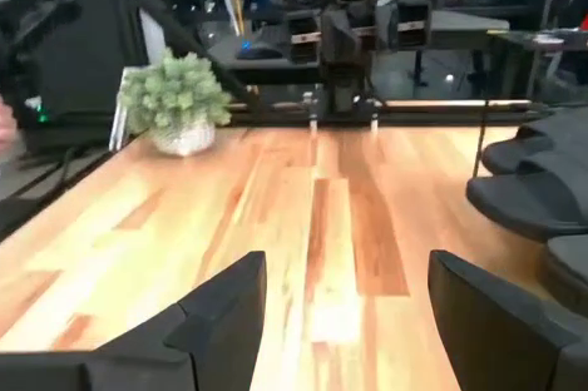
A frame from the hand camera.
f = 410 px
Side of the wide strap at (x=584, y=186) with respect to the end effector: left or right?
Right

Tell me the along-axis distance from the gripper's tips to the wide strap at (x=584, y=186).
19 centimeters

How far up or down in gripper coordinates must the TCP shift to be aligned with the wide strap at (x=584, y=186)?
Down: 4 centimeters

